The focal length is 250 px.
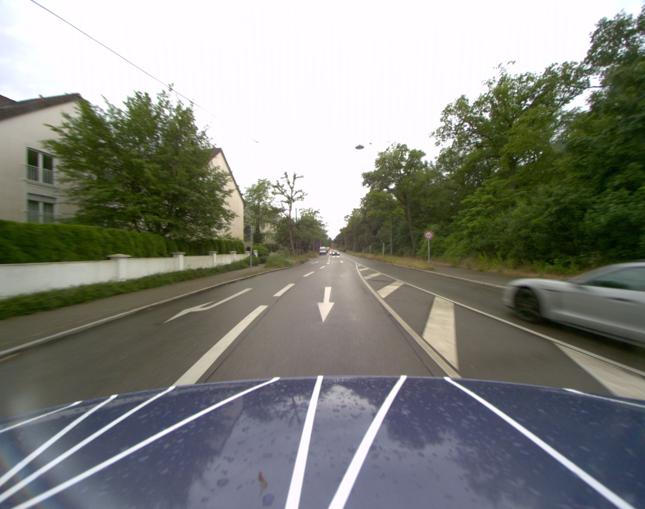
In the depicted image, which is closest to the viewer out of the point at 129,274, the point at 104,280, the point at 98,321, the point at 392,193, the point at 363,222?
the point at 98,321

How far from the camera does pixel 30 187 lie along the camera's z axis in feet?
46.5

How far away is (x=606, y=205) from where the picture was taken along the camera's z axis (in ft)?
34.8

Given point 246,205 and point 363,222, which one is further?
point 363,222

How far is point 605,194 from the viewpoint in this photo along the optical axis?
11.4m

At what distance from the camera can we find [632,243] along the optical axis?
33.8 ft

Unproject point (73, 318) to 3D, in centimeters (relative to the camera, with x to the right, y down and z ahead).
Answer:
(-627, 160, 617)

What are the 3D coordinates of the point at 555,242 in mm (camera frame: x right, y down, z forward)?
(13424, -710, 14321)

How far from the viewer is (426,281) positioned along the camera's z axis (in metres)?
12.4

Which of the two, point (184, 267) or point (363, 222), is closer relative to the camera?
point (184, 267)

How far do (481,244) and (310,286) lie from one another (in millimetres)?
15435

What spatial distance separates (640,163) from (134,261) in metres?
21.7

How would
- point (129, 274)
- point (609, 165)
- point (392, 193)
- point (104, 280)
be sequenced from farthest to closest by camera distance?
point (392, 193)
point (609, 165)
point (129, 274)
point (104, 280)

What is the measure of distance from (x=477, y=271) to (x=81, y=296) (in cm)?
2086

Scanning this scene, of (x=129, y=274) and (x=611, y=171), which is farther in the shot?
(x=611, y=171)

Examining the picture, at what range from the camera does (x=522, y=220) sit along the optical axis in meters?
15.4

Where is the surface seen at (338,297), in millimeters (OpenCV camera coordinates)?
(550, 1471, 8414)

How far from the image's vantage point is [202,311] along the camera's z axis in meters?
7.15

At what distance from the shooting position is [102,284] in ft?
28.8

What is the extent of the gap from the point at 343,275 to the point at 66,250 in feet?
38.6

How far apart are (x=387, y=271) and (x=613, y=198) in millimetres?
11017

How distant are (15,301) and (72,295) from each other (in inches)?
42.6

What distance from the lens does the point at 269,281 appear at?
1323 centimetres
